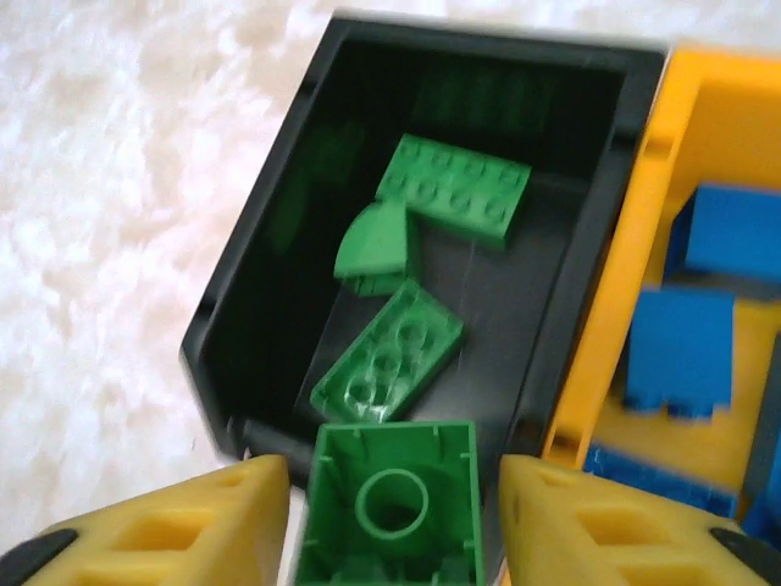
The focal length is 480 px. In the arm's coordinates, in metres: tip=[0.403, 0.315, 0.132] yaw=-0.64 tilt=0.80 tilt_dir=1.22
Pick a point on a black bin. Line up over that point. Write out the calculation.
Black bin: at (244, 305)
Going straight down, the gripper lands at: (406, 477)
Offset right in the picture ~ -0.070 m
Offset up in the picture ~ 0.056 m
Picture right, in the arm's axes = (cos(yaw), sin(yaw)) = (cos(-0.64), sin(-0.64)) = (0.802, -0.597)
Picture up, in the arm's axes = (-sin(yaw), cos(yaw)) = (0.597, 0.802)
Move = offset right * picture right + offset up * picture up = -0.070 * (0.802, -0.597) + 0.056 * (0.597, 0.802) = (-0.023, 0.087) m
New position = tip + move = (0.403, 0.315) + (-0.023, 0.087) = (0.380, 0.402) m
Length of the move = sqrt((-0.023)**2 + 0.087**2) = 0.090 m
Lined up already (within 0.02 m)? 0.090 >= 0.02, so no
